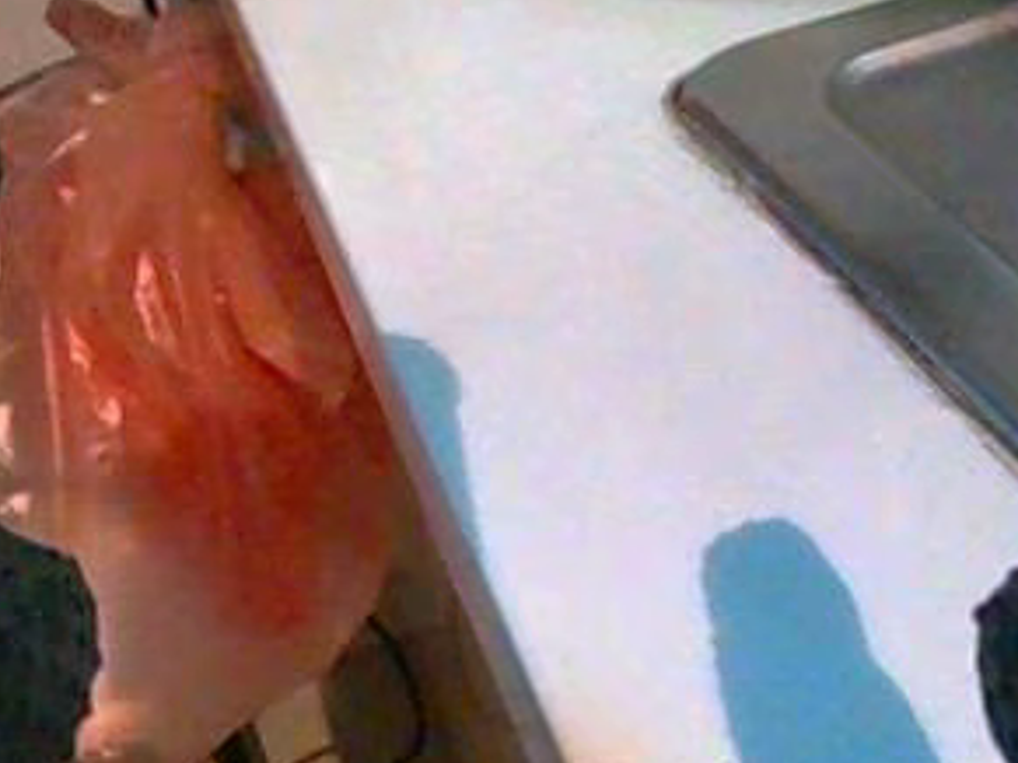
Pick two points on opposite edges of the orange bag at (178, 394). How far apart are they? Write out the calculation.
Physical size ~ 29.0 cm
Edge pixels: (101, 7), (245, 725)
Size in pixels = sqrt((245 - 101)**2 + (725 - 7)**2) = 732 px
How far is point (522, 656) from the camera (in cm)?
17.1
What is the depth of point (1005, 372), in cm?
18.5
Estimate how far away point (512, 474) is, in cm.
19.6
